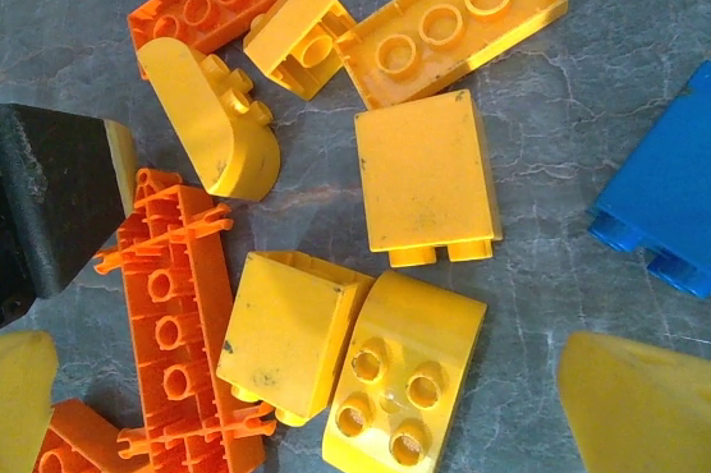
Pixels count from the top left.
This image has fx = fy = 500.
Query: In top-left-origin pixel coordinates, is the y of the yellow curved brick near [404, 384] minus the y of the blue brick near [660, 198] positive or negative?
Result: Positive.
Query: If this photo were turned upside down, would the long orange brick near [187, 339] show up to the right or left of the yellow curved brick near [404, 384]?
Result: Right.
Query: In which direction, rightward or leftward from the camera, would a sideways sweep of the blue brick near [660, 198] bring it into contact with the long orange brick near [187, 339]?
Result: Leftward.
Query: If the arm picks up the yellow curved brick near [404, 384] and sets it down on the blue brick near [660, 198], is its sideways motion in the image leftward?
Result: No.
